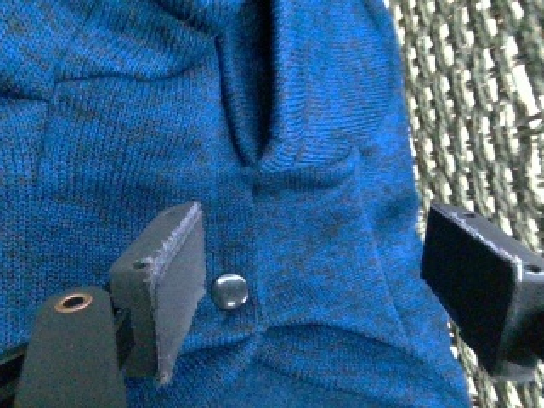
> Is the blue knitted garment near 135,128's pixel x-coordinate greater than half the image width?
no
> If the camera pans steadily, which direction, left or right, keeps the blue knitted garment near 135,128 in view the longest?
left
